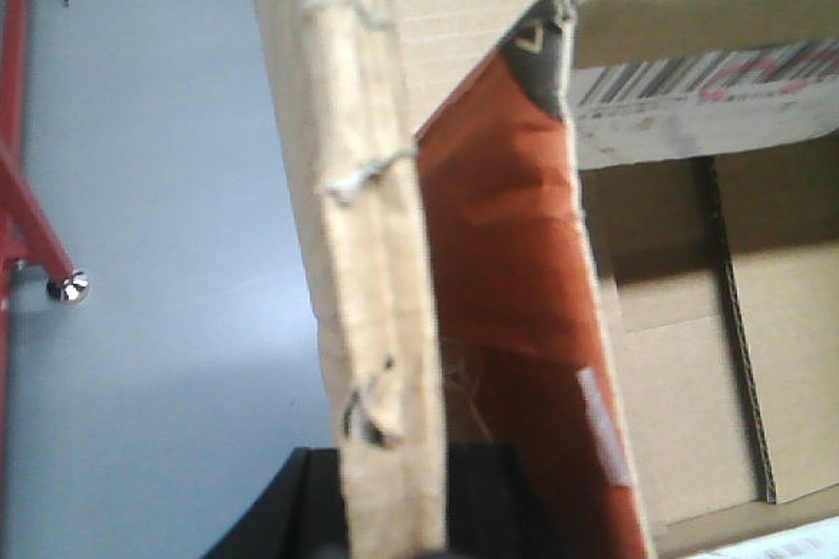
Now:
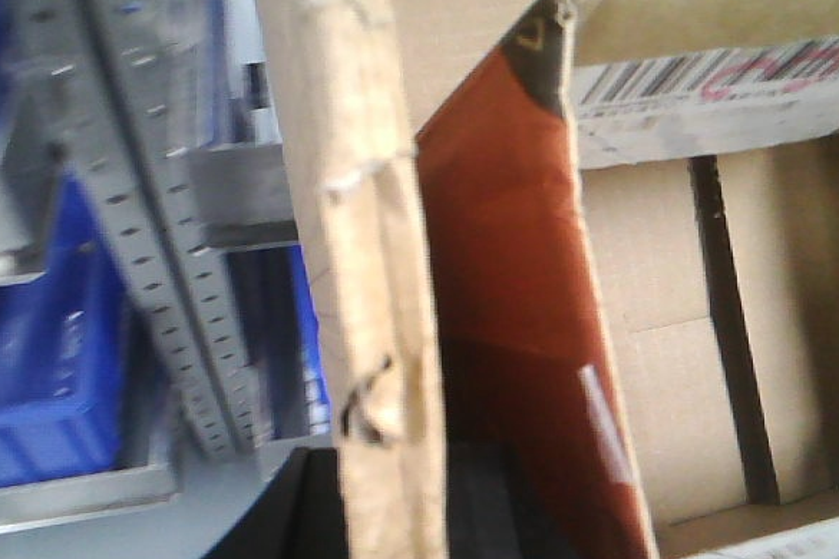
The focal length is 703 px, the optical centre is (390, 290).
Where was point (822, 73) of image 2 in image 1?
[820, 75]
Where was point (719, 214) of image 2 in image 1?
[717, 214]
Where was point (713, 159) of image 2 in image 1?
[711, 160]
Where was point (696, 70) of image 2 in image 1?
[695, 71]
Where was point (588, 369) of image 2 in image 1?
[587, 371]
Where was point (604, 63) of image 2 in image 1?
[603, 65]
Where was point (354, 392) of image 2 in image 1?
moved
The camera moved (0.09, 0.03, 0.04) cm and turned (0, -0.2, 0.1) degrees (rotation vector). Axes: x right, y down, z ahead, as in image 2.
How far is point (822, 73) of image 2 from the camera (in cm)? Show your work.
Same point in image 1: (820, 75)
Lens distortion: small
Corrected for the turn = (820, 75) rotated by (0, 0.2, -0.1) degrees = (823, 74)
Parallax in x = 823 - 822 = 1 px, too small to triangulate
Estimated depth ≈ 21.6 cm
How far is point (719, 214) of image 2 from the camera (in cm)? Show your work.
Same point in image 1: (717, 214)
Lens distortion: small
Corrected for the turn = (717, 214) rotated by (0, 0.2, -0.1) degrees = (720, 213)
Parallax in x = 720 - 719 = 1 px, too small to triangulate
Estimated depth ≈ 27.8 cm
